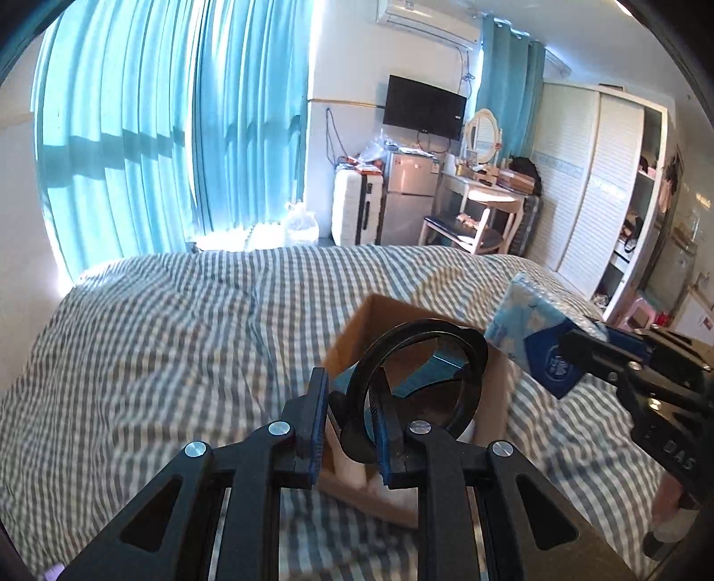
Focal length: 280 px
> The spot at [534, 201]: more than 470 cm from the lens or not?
No
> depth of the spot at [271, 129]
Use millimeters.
1750 mm
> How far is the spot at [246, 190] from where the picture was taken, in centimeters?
198.3 cm
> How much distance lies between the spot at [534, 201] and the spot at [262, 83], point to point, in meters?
2.528 m
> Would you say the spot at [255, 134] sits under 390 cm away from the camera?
Yes
